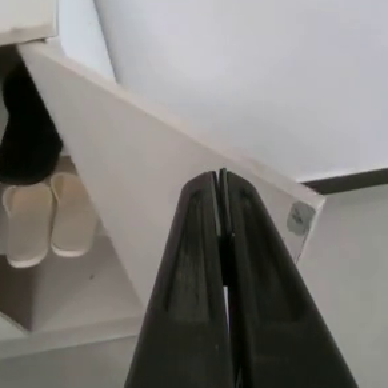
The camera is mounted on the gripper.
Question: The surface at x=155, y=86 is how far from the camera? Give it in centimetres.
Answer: approximately 69.2cm

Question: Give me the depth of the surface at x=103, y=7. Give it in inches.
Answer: approximately 22.7in

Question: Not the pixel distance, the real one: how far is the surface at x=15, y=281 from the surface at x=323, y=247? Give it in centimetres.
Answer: approximately 72.5cm

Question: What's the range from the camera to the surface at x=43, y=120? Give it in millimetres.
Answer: approximately 570mm

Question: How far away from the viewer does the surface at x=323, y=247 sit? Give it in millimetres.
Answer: approximately 1063mm

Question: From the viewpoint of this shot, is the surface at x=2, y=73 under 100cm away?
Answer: yes

